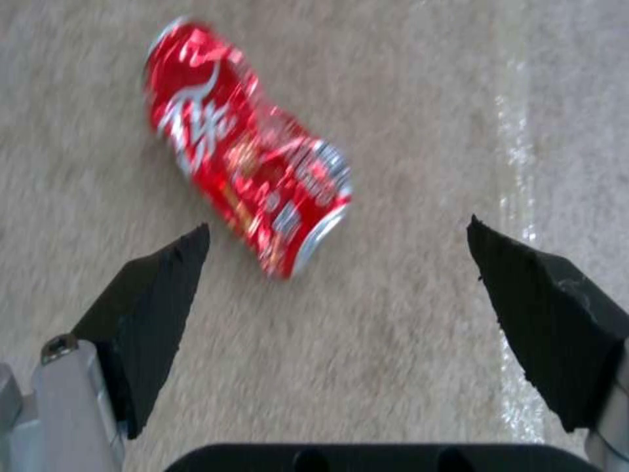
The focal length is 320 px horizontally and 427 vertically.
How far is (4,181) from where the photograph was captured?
185 millimetres

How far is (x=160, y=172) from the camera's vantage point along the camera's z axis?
0.209 meters

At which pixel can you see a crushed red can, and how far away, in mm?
[249, 177], 181 mm

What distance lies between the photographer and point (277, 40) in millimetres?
249

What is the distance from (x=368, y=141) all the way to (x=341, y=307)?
4.02 inches

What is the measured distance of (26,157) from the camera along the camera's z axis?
18.9 cm

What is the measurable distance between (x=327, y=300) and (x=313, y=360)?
33mm

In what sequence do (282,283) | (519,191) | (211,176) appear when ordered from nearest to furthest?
(211,176) < (282,283) < (519,191)

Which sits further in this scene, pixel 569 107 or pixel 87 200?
pixel 569 107

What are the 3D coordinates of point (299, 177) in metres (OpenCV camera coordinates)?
(-0.009, -0.025, 0.187)

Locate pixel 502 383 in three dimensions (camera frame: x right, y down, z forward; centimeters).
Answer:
(15.1, 9.1, 25.7)

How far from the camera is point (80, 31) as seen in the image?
20.9cm

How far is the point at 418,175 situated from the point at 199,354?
0.641 feet

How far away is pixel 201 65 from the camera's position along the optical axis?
17.5 cm

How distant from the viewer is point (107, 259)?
19.3 cm

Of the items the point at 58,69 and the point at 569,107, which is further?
the point at 569,107

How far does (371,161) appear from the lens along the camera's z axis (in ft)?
0.837

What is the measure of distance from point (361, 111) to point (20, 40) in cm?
23.0
